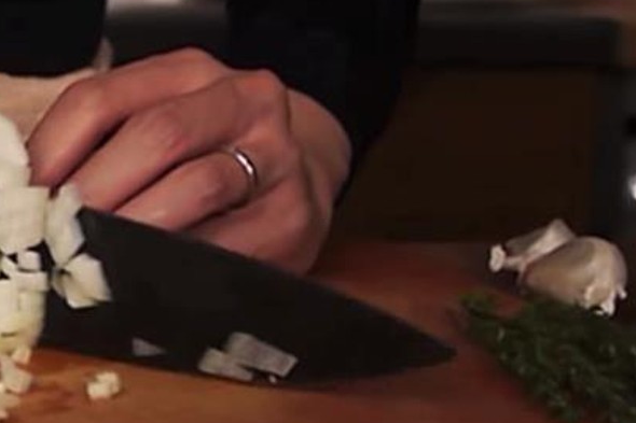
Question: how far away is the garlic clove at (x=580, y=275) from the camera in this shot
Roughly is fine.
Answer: 0.93 m

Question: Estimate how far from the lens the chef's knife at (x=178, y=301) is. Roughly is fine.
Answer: 0.87 m

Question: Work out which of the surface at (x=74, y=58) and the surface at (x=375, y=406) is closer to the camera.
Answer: the surface at (x=375, y=406)

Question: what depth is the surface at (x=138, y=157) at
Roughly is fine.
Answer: 0.91 m

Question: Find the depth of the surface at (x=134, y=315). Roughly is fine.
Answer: 0.87 m

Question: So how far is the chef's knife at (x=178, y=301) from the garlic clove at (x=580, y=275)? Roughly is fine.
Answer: 0.15 m

